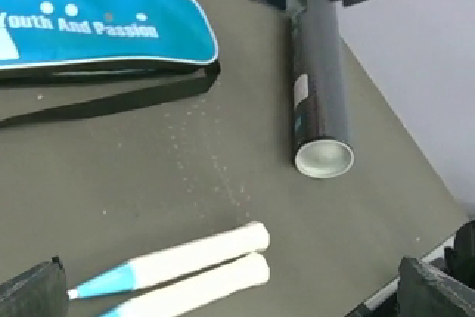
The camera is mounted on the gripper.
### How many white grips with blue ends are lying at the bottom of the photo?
Two

### Is the fingertip distance to the handles at (196,252) shorter than 20 cm?
no

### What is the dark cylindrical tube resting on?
A grey-brown tabletop

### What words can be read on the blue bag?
"Youth And Passion"

